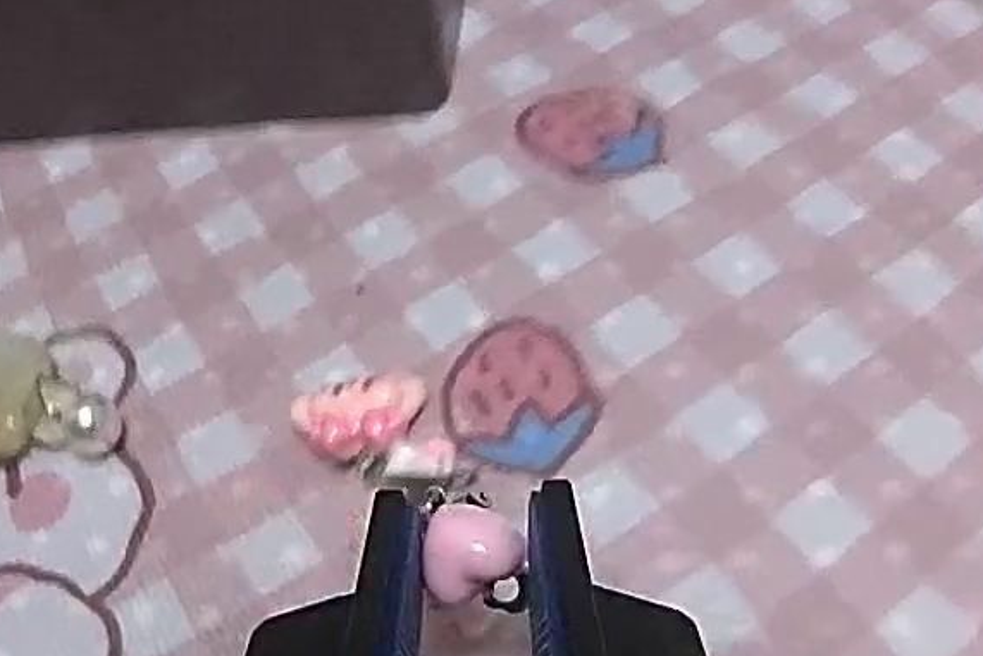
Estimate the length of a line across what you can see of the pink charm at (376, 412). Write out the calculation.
Actual size ≈ 2.2 cm
Edge pixels: (304, 437), (426, 396)
Size in the image = √((426 - 304)² + (437 - 396)²) = 129 px
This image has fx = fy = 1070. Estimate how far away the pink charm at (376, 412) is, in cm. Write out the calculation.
Depth = focal length · actual size / size in the image = 1070 · 2.2 / 129 = 18.2 cm
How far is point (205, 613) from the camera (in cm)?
16.2
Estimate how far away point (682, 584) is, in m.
0.155
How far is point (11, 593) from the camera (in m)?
0.168
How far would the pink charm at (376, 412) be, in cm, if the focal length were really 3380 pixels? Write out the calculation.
Depth = focal length · actual size / size in the image = 3380 · 2.2 / 129 = 57.6 cm
